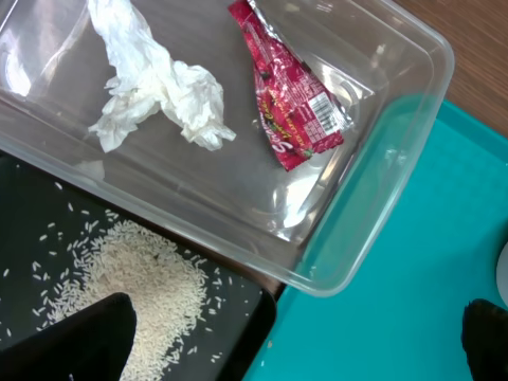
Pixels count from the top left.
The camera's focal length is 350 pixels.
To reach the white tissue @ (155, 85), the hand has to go left.
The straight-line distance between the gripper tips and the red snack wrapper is 21.0cm.
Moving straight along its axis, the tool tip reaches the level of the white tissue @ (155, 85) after 17.6cm.
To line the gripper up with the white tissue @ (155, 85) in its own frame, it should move 10.0cm left and 3.4cm up.
